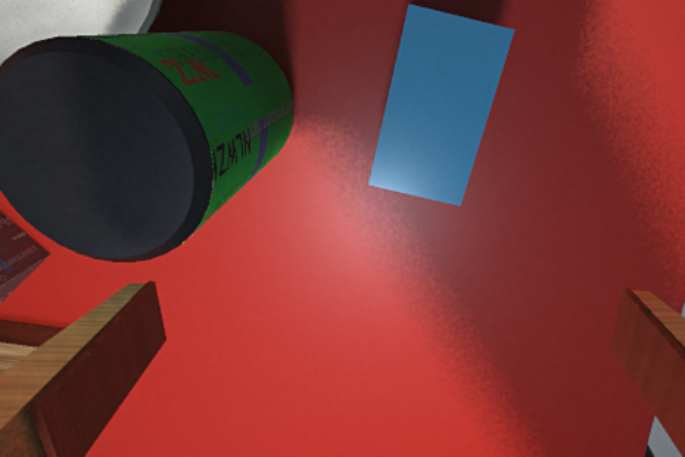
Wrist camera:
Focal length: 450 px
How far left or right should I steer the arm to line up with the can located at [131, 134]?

0.077 m left

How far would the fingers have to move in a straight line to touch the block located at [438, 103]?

0.108 m

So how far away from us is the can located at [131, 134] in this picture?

0.135 m

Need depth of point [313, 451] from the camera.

0.328 m

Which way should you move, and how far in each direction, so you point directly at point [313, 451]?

0.056 m left, 0.233 m down

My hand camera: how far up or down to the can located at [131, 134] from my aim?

0.029 m up

